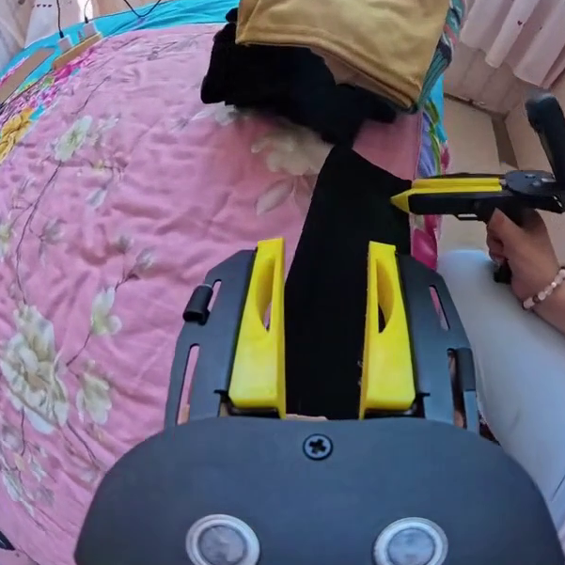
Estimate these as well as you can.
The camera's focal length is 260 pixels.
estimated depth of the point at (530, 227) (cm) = 18.7
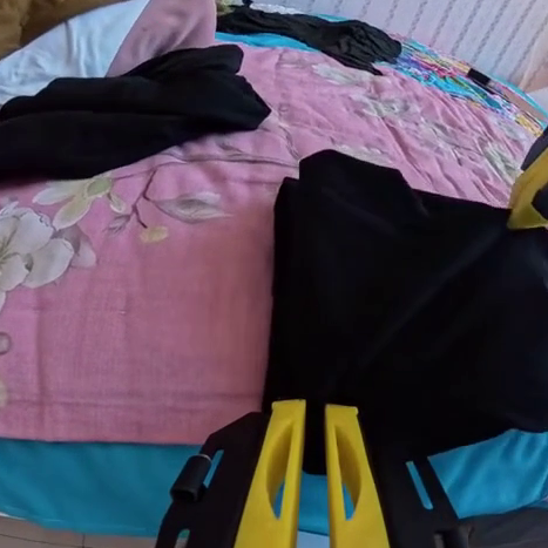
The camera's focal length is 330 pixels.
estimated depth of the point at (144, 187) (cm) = 29.0
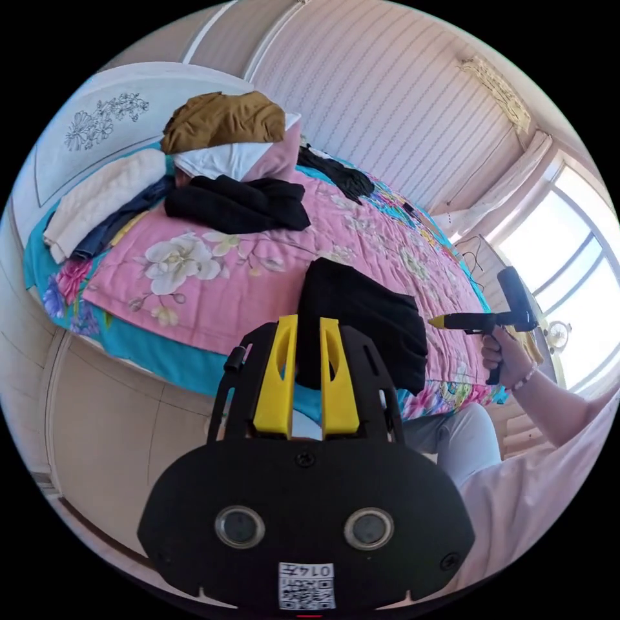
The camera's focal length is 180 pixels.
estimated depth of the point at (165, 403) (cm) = 57.8
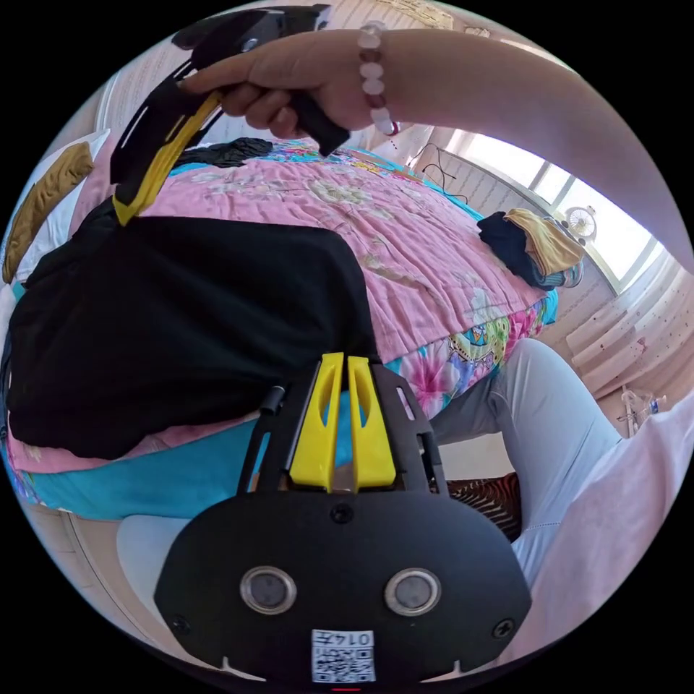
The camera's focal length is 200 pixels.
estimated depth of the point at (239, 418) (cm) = 15.5
